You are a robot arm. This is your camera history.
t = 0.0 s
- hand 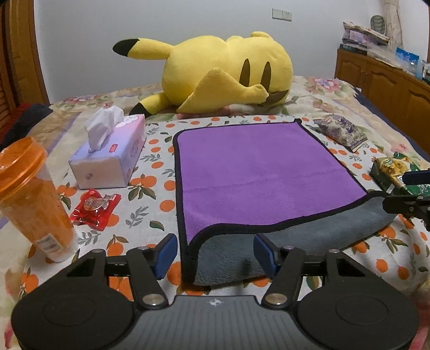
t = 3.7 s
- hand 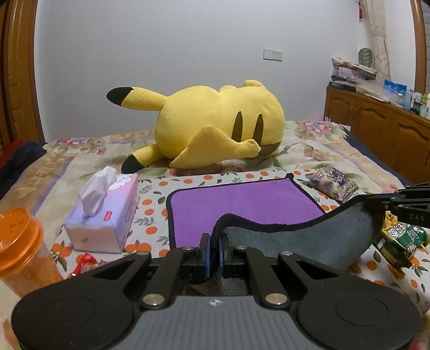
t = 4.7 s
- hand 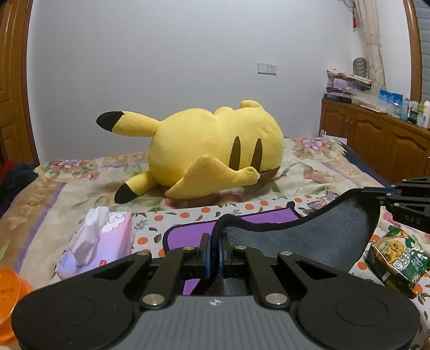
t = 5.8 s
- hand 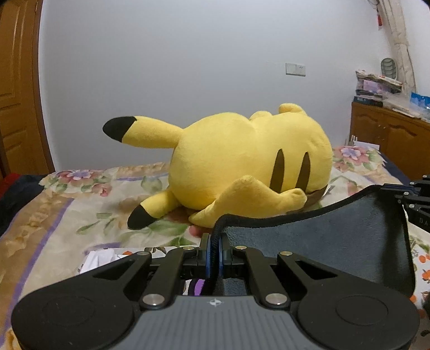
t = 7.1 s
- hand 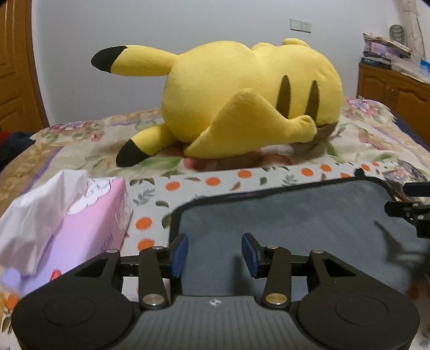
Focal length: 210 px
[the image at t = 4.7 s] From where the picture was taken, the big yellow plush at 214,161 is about 44 centimetres away.
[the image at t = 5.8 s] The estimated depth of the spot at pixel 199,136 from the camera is 41 centimetres.
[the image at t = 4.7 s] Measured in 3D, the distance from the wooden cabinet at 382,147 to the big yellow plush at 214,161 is 135 centimetres.
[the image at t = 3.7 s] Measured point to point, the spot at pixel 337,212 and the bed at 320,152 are 57 centimetres apart.
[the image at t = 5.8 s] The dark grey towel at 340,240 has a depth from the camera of 20 centimetres.
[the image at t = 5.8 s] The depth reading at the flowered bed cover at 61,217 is 42 centimetres.
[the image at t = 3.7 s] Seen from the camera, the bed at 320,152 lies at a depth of 72 centimetres.
